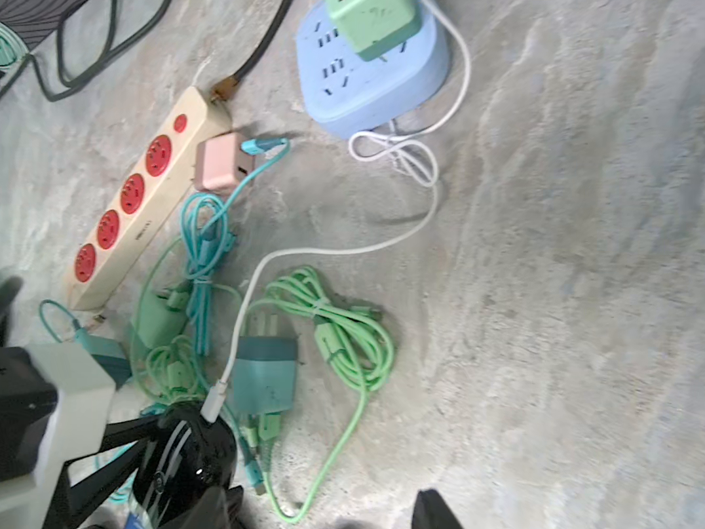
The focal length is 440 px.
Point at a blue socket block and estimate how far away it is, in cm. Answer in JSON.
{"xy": [356, 92], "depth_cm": 29.2}
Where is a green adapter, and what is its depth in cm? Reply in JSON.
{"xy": [374, 10], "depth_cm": 25.4}
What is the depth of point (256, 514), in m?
0.315
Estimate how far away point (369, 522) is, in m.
0.269
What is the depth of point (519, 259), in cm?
24.8
